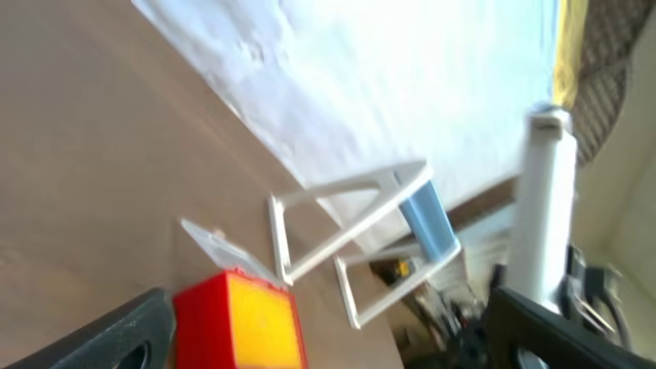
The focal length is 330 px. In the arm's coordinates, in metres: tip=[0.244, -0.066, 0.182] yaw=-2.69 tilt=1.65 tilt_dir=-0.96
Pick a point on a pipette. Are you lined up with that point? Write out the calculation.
Pipette: pixel (542, 205)
Going straight down, the gripper lands: below the image
Error right in the image ≈ 0.101 m
Error up in the image ≈ 0.173 m
Image right, in the arm's axes = (cos(yaw), sin(yaw)) = (cos(-2.69), sin(-2.69)) = (-0.900, -0.436)
Image up, in the arm's axes = (-sin(yaw), cos(yaw)) = (0.436, -0.900)
Move = error right · image right + error up · image up = 0.101 · (-0.900, -0.436) + 0.173 · (0.436, -0.900) = (-0.015, -0.200) m
Goal = tip + move = (0.244, -0.066) + (-0.015, -0.200) = (0.229, -0.266) m
Distance to move = √((-0.015)² + (-0.200)²) = 0.201 m
Lined up (within 0.02 m)? 0.201 ≥ 0.02, so no
